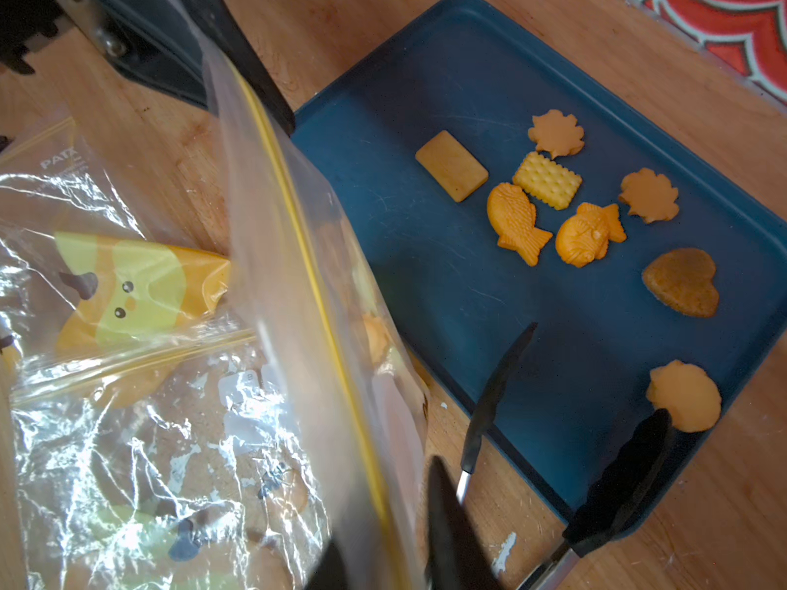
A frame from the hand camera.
(1) How far off is the blue tray located at (463, 74) from the hand's fingertips? (Unit: inches) Leave out the unit.
Solution: 12.8
